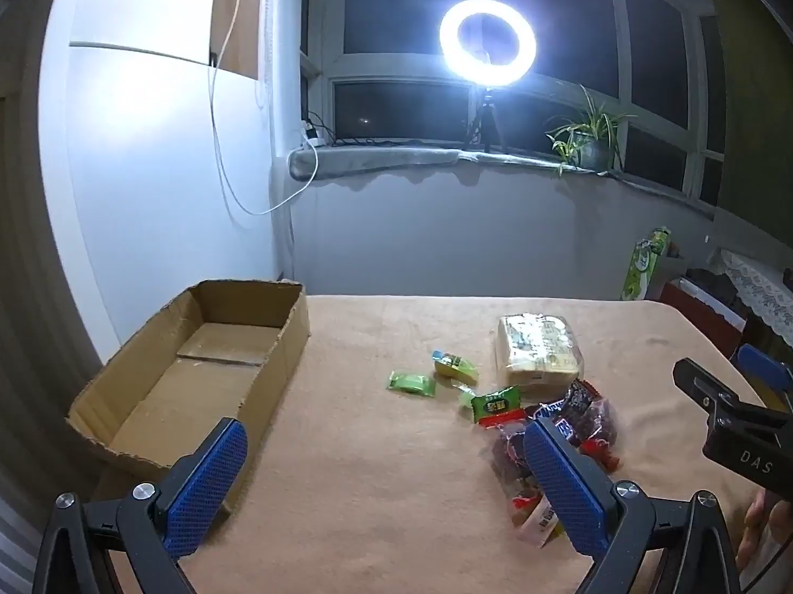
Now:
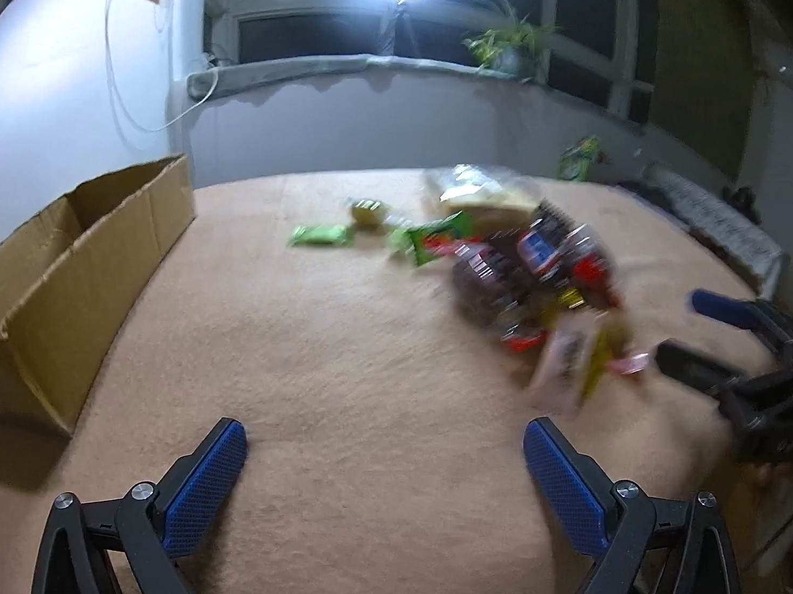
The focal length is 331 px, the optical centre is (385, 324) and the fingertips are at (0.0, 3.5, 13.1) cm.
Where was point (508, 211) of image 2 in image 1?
[553, 376]
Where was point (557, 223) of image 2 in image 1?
[583, 397]
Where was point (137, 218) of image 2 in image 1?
[275, 361]
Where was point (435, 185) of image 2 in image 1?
[503, 340]
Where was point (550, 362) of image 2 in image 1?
[536, 516]
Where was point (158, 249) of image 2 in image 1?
[286, 375]
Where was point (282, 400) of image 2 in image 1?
[382, 516]
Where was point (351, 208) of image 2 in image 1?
[435, 360]
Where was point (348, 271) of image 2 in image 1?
[428, 424]
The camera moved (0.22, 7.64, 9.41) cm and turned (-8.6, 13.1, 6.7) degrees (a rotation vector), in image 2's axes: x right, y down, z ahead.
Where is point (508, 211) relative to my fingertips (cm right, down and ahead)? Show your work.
In image 1: (553, 376)
Lens distortion: too large to triangulate
Depth by eye ≈ 22.7 cm
Right of the camera ≈ 9.3 cm
Down from the camera ≈ -8.5 cm
Offset = (right, down, depth) - fingertips = (9.3, -8.5, 22.7) - (0.0, 3.5, 13.1) = (9.3, -12.0, 9.6) cm
If I closed now, would that point be between the fingertips? no
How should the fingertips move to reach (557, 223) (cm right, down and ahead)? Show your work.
In image 1: (583, 397)
Lens distortion: too large to triangulate
Depth by eye ≈ 19.5 cm
Right of the camera ≈ 11.6 cm
Down from the camera ≈ -6.9 cm
Offset = (right, down, depth) - fingertips = (11.6, -6.9, 19.5) - (0.0, 3.5, 13.1) = (11.6, -10.4, 6.4) cm
If I closed now, would that point be between the fingertips? no
